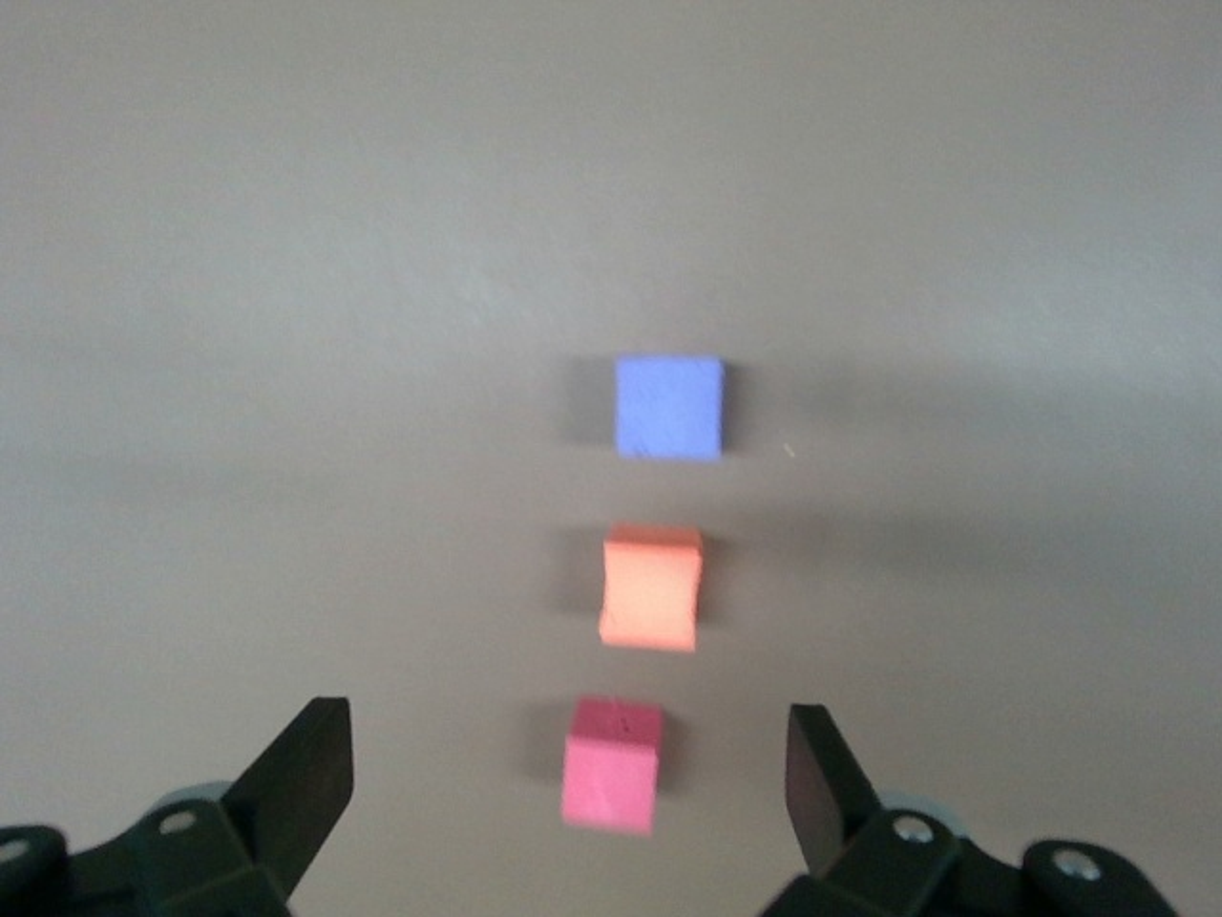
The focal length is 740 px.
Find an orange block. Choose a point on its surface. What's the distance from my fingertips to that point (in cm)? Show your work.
Where the fingertips would meet: at (570, 746), depth ≈ 16.4 cm
Orange block: at (652, 558), depth ≈ 45.2 cm
Forward = object depth - fingertip depth = 45.2 - 16.4 = 28.8 cm
Right of the fingertips ≈ 3.2 cm
Down from the fingertips ≈ -0.6 cm
Total distance = √(forward² + right² + down²) = √(28.8² + 3.2² + (-0.6)²) = 29.0 cm
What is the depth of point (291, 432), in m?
0.521
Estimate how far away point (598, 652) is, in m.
0.529
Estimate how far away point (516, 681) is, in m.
0.538
